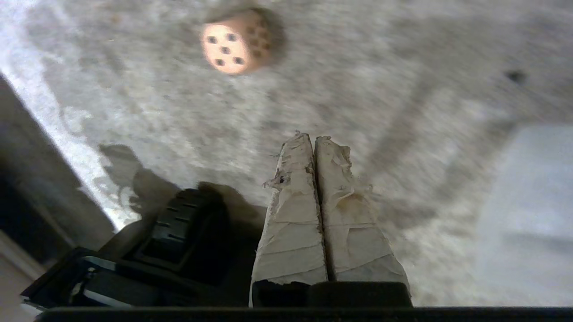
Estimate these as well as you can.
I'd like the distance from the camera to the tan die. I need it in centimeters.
26.6 cm.
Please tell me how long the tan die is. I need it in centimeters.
7.0 cm.
